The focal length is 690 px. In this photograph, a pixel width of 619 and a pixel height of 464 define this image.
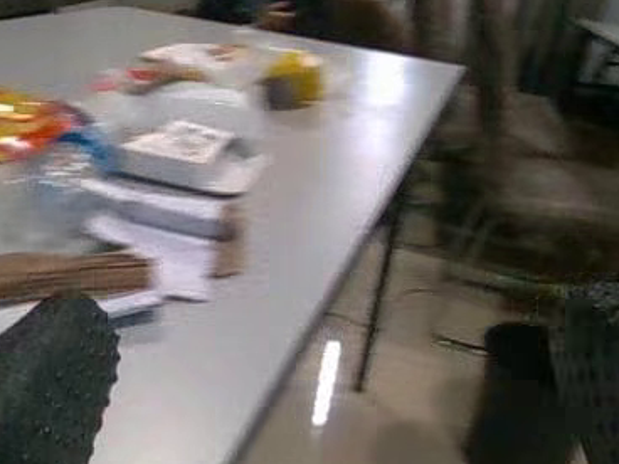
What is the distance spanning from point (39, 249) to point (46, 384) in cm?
33.4

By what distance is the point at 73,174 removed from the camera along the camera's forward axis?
41.1cm

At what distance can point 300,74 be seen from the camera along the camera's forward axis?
29.77 inches

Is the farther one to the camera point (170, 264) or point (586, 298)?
point (170, 264)

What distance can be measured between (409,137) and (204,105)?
227mm

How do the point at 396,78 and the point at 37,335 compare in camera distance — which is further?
the point at 396,78

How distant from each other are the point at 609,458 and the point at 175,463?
20.7 cm

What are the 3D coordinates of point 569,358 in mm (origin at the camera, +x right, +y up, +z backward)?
(36, -18, -95)

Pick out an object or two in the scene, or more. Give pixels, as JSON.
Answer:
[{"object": "round black rubbish bin", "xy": [518, 411]}]

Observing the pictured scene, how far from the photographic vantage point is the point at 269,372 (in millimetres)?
323

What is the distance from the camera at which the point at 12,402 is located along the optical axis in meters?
0.066

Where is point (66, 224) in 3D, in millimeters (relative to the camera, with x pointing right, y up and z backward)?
(-142, 4, -392)

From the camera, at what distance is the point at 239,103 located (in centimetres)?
66.0

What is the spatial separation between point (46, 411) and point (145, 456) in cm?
20.3

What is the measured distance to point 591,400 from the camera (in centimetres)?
8.8

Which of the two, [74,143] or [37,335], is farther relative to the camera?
[74,143]

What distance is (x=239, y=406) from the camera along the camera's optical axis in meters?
0.298

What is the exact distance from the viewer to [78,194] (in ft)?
1.286
